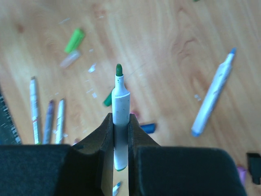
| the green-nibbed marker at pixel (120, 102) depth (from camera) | 4.2 in |
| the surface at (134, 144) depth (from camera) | 3.1 in |
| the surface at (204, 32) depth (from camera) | 7.5 in |
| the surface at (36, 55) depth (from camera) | 11.4 in |
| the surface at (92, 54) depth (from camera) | 9.7 in |
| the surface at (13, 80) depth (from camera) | 12.6 in |
